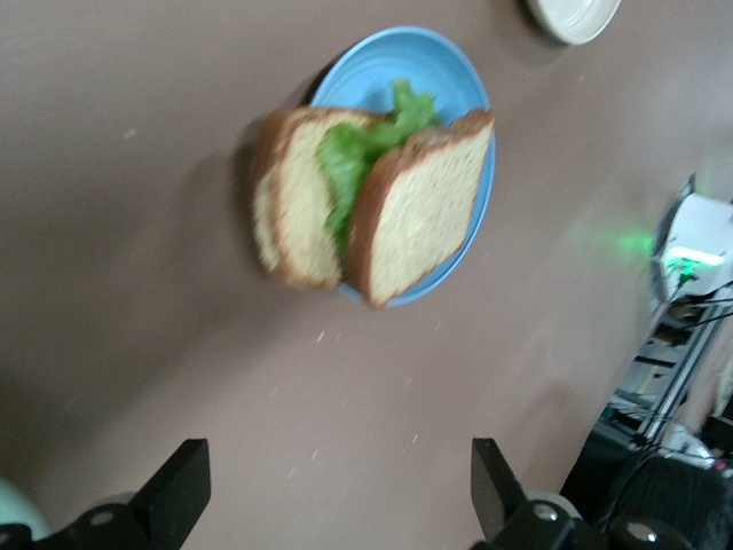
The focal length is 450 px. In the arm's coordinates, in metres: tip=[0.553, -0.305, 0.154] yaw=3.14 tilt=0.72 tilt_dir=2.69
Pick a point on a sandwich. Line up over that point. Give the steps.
Sandwich: at (367, 212)
Going straight down, the gripper lands at: (198, 310)
Gap right in the picture ≈ 0.080 m
Gap up in the picture ≈ 0.061 m
Picture right, in the arm's axes = (cos(yaw), sin(yaw)) = (cos(3.14), sin(3.14)) = (-1.000, 0.002)
Picture up, in the arm's axes = (-sin(yaw), cos(yaw)) = (-0.002, -1.000)
Move = gap right * picture right + gap up * picture up = 0.080 * (-1.000, 0.002) + 0.061 * (-0.002, -1.000) = (-0.080, -0.061) m
New position = tip + move = (0.553, -0.305) + (-0.080, -0.061) = (0.473, -0.366) m
Distance to move = sqrt((-0.080)^2 + (-0.061)^2) = 0.101 m
Lined up already (within 0.02 m)? 0.101 >= 0.02, so no
